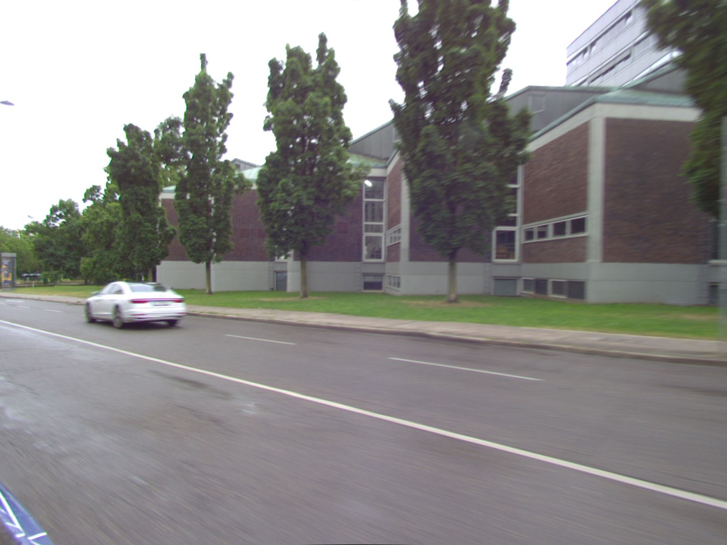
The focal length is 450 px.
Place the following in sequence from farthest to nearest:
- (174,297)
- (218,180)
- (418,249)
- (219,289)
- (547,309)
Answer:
(219,289) > (218,180) > (418,249) > (547,309) > (174,297)

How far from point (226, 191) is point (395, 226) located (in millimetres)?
14410

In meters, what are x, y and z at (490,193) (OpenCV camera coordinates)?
(5.17, -3.14, 18.45)

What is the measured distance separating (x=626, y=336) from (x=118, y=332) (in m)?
14.2

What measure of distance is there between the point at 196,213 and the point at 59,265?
48476 mm

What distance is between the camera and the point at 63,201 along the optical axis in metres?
68.6

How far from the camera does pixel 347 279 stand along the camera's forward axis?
32911 millimetres

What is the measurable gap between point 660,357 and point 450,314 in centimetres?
799

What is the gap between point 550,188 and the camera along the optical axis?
76.6 feet

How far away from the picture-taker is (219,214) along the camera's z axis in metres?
31.7

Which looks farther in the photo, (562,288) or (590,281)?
(562,288)

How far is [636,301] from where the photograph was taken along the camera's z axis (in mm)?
19720

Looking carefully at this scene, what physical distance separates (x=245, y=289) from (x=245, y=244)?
3824mm

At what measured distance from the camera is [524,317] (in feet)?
50.8

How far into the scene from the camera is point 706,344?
9.85 metres

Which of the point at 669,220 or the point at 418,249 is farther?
the point at 418,249

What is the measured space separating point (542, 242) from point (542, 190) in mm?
2679

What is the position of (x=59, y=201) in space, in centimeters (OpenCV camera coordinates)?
(-4607, -1041, 6819)

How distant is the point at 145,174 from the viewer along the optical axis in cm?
3969

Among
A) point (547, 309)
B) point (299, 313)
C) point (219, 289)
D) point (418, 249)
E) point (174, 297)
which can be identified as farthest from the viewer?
point (219, 289)

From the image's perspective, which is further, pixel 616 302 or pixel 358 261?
pixel 358 261

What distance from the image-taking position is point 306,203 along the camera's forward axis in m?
23.6

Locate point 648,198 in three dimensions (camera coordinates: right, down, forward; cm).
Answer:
(1231, -313, 1969)
